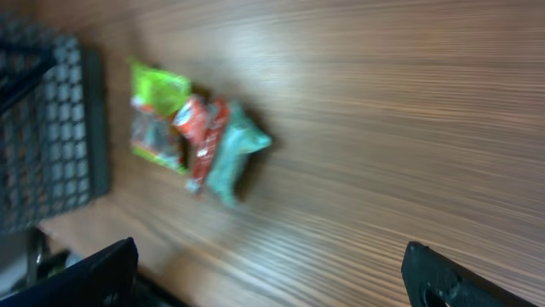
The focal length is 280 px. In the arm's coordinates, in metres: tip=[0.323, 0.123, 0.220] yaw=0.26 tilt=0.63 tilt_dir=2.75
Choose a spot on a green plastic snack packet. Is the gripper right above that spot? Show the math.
Green plastic snack packet: pixel (162, 89)
Where the gripper would land: (379, 174)
Error right in the picture ≈ -0.302 m
Error up in the picture ≈ 0.109 m
Picture right, in the arm's axes = (cos(yaw), sin(yaw)) = (cos(0.26), sin(0.26)) = (0.966, 0.257)
Picture up, in the arm's axes = (-sin(yaw), cos(yaw)) = (-0.257, 0.966)
Move = error right · picture right + error up · picture up = -0.302 · (0.966, 0.257) + 0.109 · (-0.257, 0.966) = (-0.320, 0.028) m
Target = tip + move = (0.323, 0.123) + (-0.320, 0.028) = (0.003, 0.151) m
Length of the move = √((-0.320)² + 0.028²) = 0.321 m
Lined up (within 0.02 m)? 0.321 ≥ 0.02, so no
